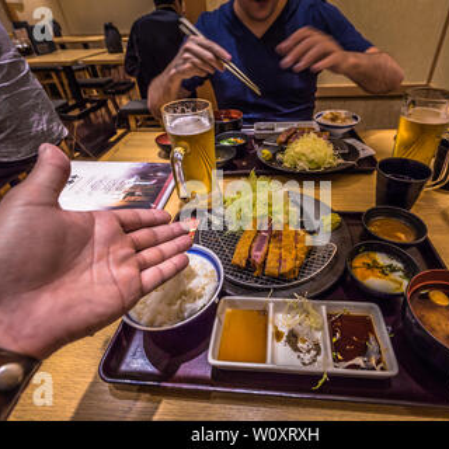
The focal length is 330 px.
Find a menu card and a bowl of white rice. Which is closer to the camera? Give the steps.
Menu card: at (117, 185), depth ≈ 53.1 cm
Bowl of white rice: at (181, 303), depth ≈ 33.8 cm
Depths: 33.8 < 53.1
Closer to the camera: bowl of white rice
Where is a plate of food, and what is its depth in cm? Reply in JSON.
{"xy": [275, 242], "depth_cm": 41.7}
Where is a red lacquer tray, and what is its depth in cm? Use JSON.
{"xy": [298, 386], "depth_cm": 28.4}
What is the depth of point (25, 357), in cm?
25.3
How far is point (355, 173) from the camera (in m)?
0.58
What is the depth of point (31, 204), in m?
0.29
